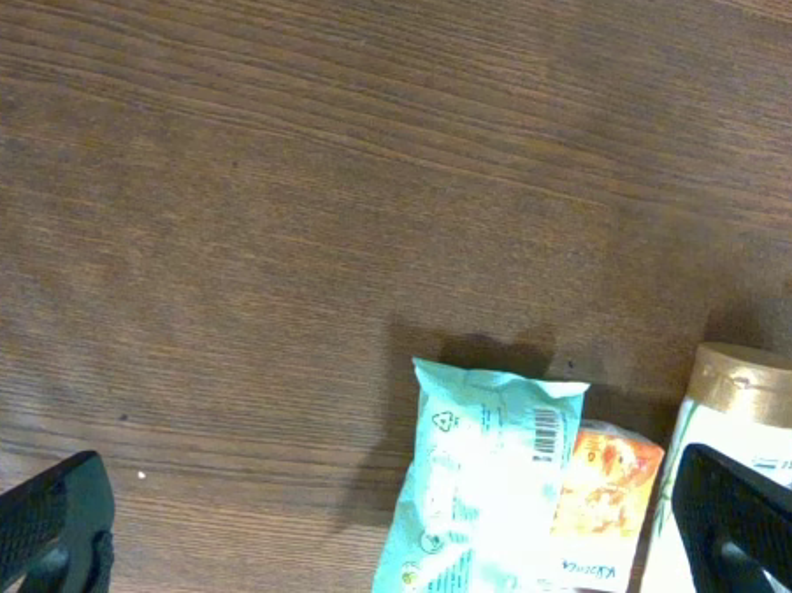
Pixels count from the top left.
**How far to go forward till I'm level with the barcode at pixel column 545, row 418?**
12.9 centimeters

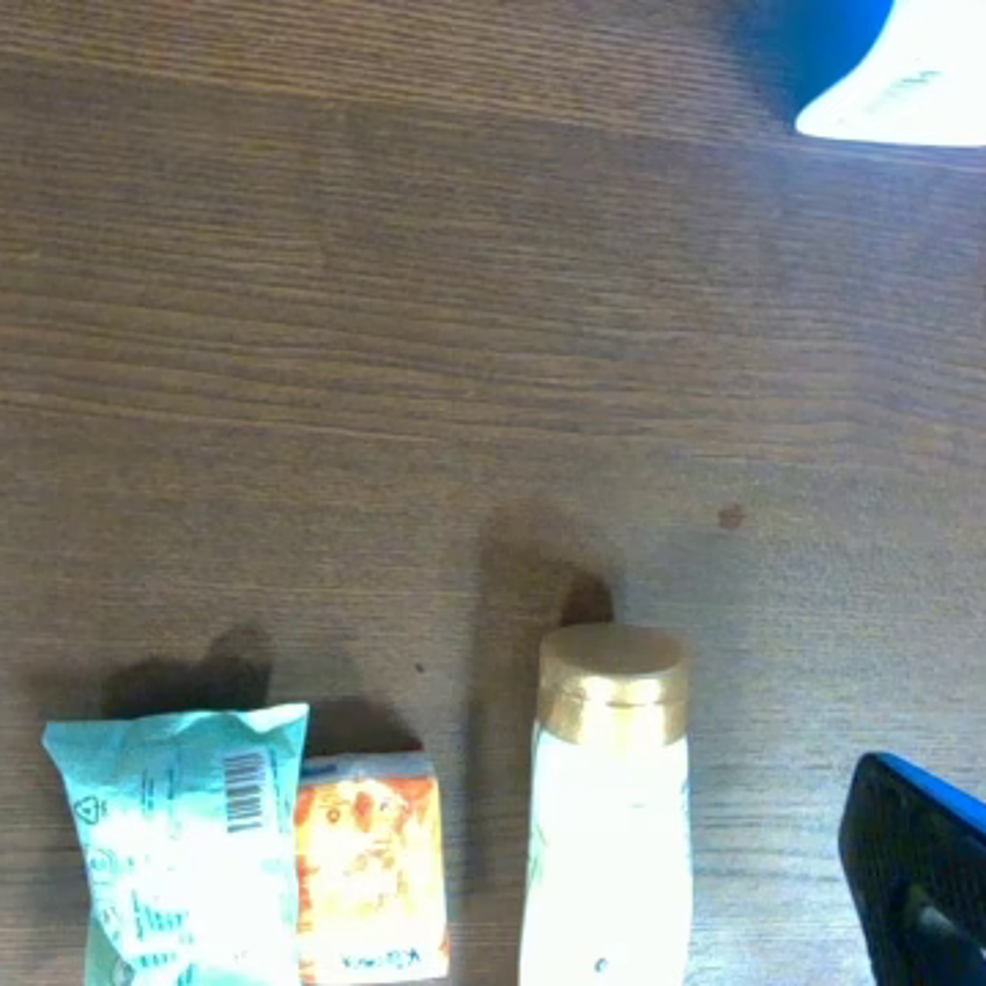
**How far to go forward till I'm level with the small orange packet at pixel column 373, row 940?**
12.8 centimeters

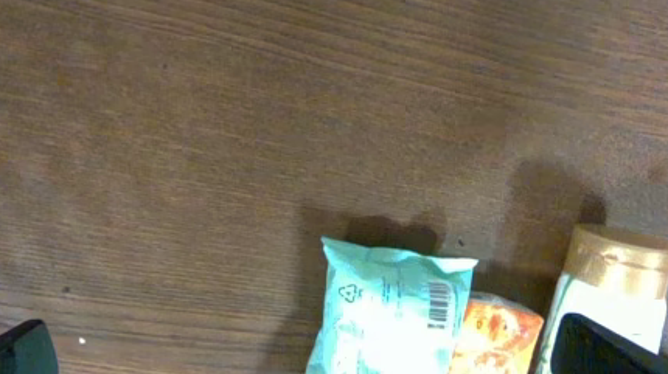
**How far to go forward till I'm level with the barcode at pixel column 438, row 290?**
12.9 centimeters

